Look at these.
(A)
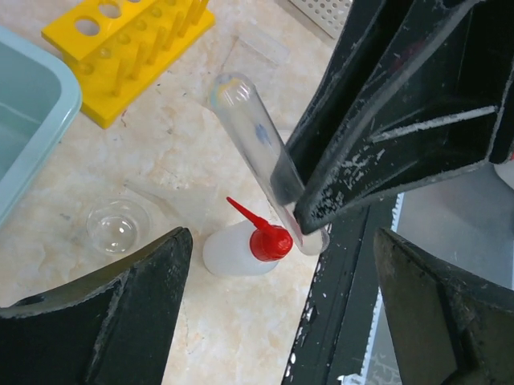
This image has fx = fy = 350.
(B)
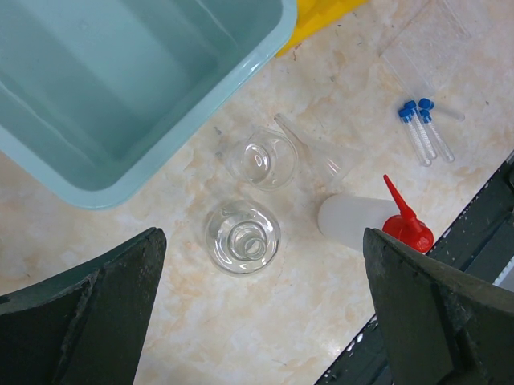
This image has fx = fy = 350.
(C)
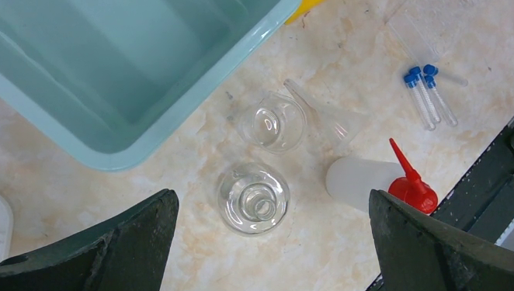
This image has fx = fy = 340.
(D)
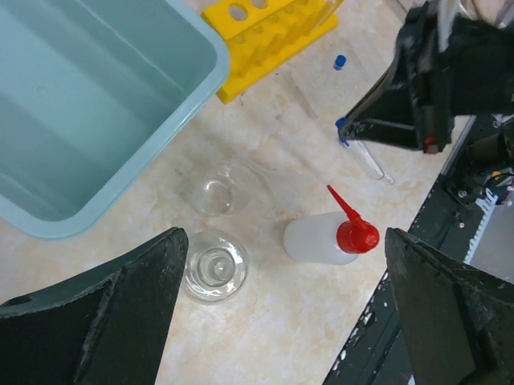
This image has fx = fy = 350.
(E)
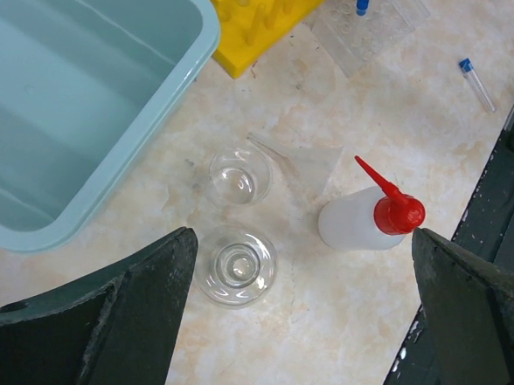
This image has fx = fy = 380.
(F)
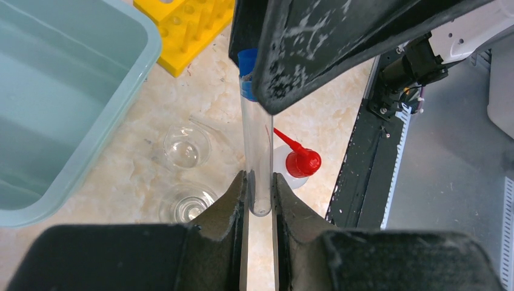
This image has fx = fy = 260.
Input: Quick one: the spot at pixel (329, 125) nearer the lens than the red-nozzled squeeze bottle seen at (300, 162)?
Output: No
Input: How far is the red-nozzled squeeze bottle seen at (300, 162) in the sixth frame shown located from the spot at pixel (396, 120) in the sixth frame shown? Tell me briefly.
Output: About 372 mm, straight-line.
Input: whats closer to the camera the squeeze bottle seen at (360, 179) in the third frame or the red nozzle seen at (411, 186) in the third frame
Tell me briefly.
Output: Going with the red nozzle.
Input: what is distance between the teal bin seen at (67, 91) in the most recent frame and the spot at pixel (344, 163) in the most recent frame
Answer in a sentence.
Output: They're about 452 mm apart.
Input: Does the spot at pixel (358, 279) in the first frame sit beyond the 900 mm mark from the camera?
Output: No
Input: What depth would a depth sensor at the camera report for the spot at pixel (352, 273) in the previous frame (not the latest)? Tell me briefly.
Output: Somewhere near 419 mm.
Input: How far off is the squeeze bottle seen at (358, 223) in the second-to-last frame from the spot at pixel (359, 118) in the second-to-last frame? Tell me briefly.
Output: Approximately 174 mm.
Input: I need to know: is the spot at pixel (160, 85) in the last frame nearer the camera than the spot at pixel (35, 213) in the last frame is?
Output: No
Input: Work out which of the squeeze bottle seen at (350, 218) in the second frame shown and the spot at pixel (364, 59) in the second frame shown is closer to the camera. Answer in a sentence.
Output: It looks like the squeeze bottle seen at (350, 218) in the second frame shown is nearer.
